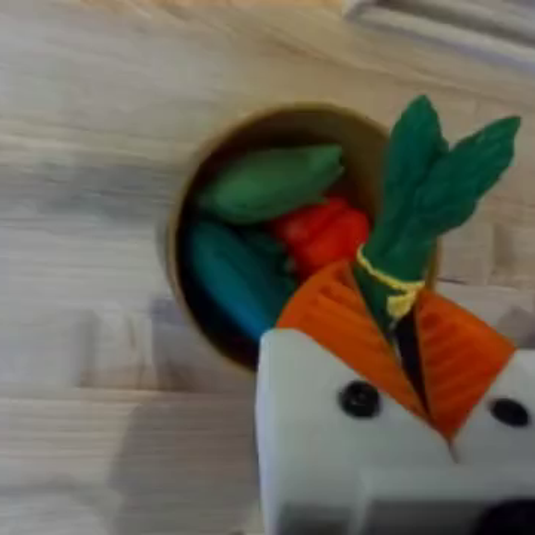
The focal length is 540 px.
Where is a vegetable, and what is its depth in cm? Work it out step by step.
Position in the image: (278, 179)
Endpoints: (264, 150), (277, 215)
Apparent span = √((277 - 264)² + (215 - 150)²) = 66 px
Physical span ≈ 3.4 cm
Distance from the camera = focal length × physical span / apparent span = 540 × 3.4 / 66 = 27.8 cm
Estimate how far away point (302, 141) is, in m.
0.294
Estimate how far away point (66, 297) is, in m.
0.324
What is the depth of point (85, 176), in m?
0.326
